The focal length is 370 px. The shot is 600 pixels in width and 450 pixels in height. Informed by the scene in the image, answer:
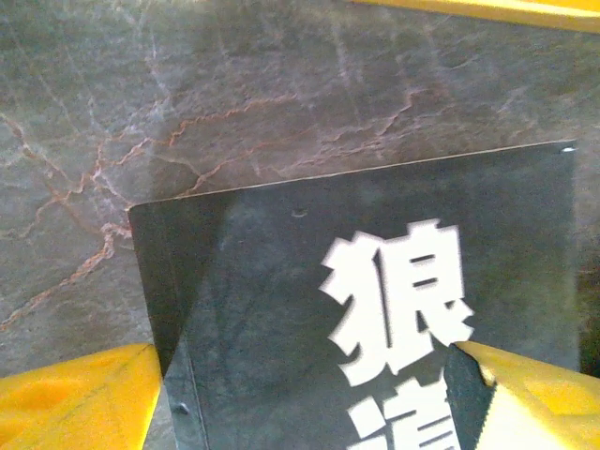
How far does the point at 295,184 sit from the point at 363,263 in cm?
3.0

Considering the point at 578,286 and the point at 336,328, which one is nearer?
the point at 336,328

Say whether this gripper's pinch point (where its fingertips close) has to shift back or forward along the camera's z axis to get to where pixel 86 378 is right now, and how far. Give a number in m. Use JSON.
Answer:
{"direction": "back", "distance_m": 0.020}

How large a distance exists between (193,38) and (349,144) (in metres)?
0.057

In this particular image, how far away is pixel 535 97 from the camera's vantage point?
14.4 cm

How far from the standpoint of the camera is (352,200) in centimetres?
10.4

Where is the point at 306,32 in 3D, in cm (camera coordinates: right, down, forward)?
(0.3, -6.1, 11.5)

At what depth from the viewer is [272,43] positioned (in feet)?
0.367

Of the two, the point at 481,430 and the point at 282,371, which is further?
the point at 282,371

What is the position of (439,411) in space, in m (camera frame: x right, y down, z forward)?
(0.047, 0.061, 0.120)

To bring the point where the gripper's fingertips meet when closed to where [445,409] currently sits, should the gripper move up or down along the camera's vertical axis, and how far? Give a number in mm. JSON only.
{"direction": "down", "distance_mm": 26}

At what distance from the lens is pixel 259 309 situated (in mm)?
100

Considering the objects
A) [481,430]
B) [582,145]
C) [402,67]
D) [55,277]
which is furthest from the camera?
[582,145]

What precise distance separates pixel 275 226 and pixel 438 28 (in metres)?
0.094

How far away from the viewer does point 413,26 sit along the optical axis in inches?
4.95

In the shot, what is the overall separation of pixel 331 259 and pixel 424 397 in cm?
5.7

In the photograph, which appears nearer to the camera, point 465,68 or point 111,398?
point 111,398

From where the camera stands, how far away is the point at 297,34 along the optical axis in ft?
0.374

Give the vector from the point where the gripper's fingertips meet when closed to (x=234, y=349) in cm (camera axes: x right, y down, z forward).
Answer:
(-1.8, -0.1, 0.6)

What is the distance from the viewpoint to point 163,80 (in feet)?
0.340

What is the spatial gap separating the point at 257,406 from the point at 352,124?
0.091 meters

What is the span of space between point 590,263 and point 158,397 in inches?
7.06

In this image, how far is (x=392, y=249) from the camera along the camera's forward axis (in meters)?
0.109

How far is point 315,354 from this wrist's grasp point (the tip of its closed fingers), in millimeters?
13

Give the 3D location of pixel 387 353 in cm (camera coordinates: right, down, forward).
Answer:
(2.8, 3.9, 11.2)

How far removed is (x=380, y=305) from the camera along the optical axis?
0.110 meters

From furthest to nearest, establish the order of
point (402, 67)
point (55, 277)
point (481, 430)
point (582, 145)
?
1. point (582, 145)
2. point (402, 67)
3. point (55, 277)
4. point (481, 430)
